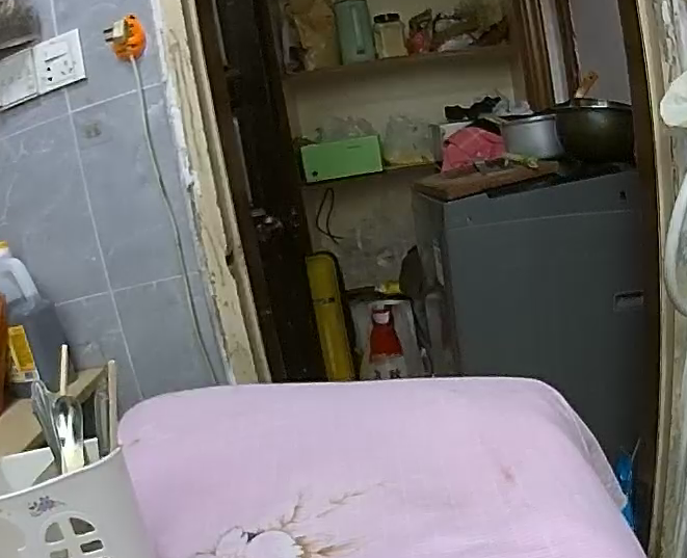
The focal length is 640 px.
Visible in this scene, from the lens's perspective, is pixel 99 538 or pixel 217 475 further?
pixel 217 475

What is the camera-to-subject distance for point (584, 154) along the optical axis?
1333mm

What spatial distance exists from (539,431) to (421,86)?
1834 mm

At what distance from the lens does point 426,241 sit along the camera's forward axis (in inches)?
60.87

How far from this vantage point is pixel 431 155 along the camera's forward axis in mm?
2102

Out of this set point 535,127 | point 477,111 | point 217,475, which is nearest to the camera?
point 217,475

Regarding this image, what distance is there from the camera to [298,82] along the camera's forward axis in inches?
86.24

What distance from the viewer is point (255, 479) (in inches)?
21.25

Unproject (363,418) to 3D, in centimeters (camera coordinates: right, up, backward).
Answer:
(1.9, -13.8, -62.3)

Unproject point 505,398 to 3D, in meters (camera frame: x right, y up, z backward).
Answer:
(0.161, -0.116, -0.614)

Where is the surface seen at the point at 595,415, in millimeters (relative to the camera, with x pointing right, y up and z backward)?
(579, -295, -1366)

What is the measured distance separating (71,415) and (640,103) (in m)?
0.937

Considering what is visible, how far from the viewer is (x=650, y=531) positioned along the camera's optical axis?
3.575 ft

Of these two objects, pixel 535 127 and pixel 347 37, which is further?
pixel 347 37

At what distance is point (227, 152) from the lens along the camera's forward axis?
3.300ft

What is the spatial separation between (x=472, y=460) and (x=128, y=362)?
0.679m

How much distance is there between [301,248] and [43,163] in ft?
3.521

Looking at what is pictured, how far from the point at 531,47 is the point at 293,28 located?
780 mm

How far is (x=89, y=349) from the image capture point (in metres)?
1.002

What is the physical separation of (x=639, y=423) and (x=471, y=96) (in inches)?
50.65

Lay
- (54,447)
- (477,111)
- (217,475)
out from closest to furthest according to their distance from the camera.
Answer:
1. (54,447)
2. (217,475)
3. (477,111)

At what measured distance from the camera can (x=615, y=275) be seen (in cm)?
129.5
